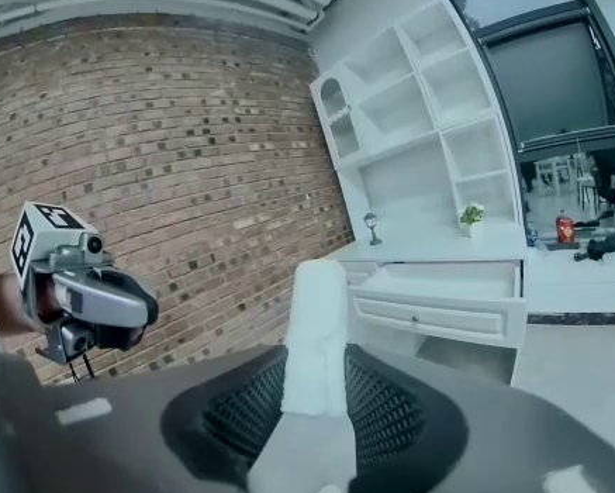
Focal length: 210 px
depth of the spot at pixel <223, 66>
Roughly is fine. Tell me briefly.

Looking through the camera, the spot at pixel <223, 66> is about 104 cm away.

depth of the spot at pixel <169, 316>
Roughly is fine. Tell me briefly.

Looking through the camera, the spot at pixel <169, 316> is about 87 cm away.

depth of the spot at pixel <292, 202>
Roughly is fine. Tell me briefly.

Looking through the camera, the spot at pixel <292, 202> is about 133 cm away.

depth of the spot at pixel <504, 292>
Roughly is fine. Tell me briefly.

Looking through the camera, the spot at pixel <504, 292> is about 54 cm away.

depth of the spot at pixel <211, 303>
Roughly is fine. Tell me briefly.

Looking through the camera, the spot at pixel <211, 303> is about 100 cm away.

